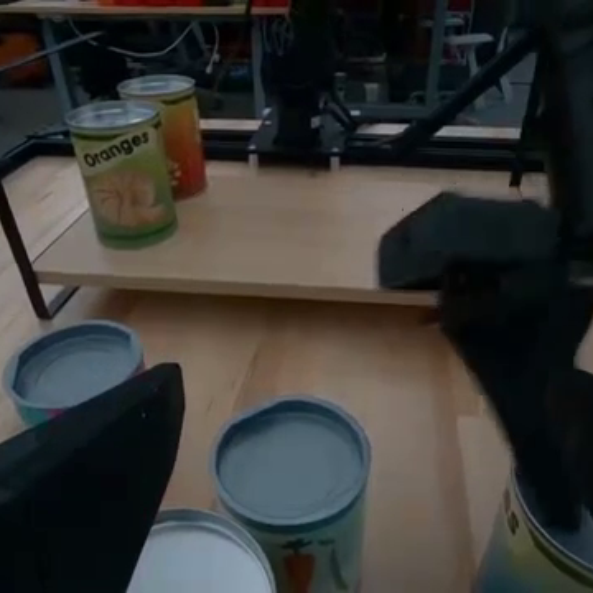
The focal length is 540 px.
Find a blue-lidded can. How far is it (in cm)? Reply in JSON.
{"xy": [294, 452], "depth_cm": 19.3}
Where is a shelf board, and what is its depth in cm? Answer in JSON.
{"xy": [275, 239], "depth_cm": 43.8}
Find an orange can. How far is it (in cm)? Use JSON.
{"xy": [162, 89], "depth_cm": 45.1}
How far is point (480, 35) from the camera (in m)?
2.62
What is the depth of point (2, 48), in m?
3.94
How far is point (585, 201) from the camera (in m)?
0.15
